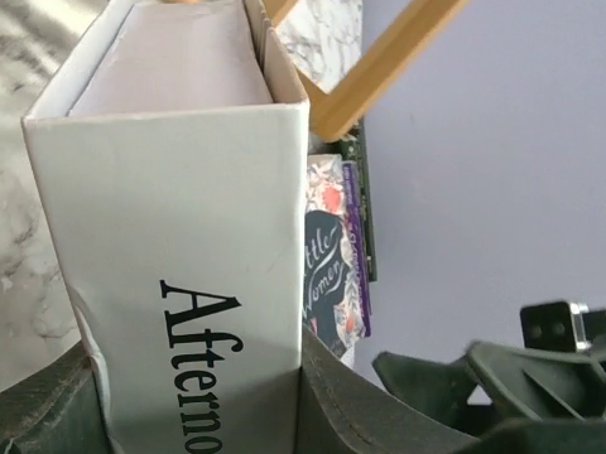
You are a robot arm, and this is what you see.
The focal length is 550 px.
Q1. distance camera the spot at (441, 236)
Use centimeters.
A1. 84.9 centimeters

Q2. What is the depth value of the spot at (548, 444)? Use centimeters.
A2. 3.6 centimeters

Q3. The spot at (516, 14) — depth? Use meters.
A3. 0.860 meters

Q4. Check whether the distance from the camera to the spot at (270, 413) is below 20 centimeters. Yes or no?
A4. yes

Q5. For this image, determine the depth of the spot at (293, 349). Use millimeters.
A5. 108 millimeters

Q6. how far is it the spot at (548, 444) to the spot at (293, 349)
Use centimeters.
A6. 7.4 centimeters

